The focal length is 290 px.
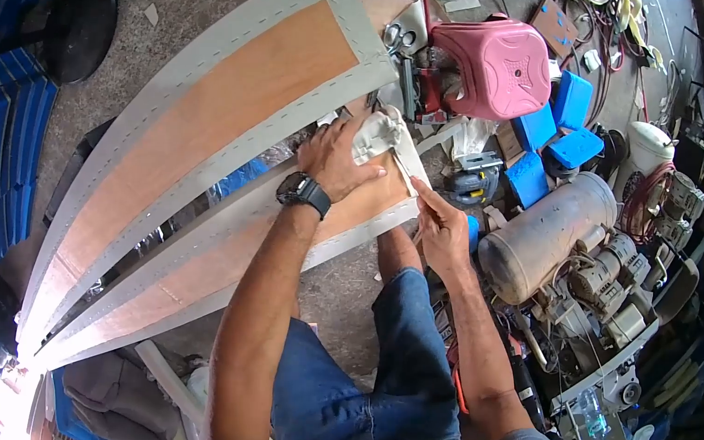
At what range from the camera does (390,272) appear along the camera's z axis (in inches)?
26.16

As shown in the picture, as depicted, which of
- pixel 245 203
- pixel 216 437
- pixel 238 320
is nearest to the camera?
pixel 216 437

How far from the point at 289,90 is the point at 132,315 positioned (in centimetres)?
69.8

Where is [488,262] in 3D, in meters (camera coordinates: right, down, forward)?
(0.464, 0.143, 0.885)

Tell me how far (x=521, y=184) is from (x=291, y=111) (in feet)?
2.871

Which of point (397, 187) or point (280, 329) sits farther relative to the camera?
point (397, 187)

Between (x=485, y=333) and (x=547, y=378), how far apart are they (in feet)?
7.414

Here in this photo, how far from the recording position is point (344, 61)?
0.323 m

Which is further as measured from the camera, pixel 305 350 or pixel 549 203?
pixel 549 203

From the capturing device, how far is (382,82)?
13.51 inches

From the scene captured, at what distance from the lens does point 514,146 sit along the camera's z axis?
86.0 centimetres

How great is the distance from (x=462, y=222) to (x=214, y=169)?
1.199ft

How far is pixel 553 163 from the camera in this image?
89.5 centimetres

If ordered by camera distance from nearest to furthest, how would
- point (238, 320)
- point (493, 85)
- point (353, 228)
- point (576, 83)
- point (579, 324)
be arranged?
point (238, 320)
point (353, 228)
point (493, 85)
point (576, 83)
point (579, 324)

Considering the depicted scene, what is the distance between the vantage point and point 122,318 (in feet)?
1.875

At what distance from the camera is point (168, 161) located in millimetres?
361

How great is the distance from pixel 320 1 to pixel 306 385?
0.644 meters

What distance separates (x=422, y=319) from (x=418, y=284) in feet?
0.265

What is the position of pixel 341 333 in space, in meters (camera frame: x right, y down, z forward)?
(-0.057, 0.617, 1.462)

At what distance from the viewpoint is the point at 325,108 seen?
361 millimetres

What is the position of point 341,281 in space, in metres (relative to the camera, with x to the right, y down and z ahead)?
(-0.044, 0.260, 1.186)

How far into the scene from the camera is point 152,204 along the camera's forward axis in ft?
1.299
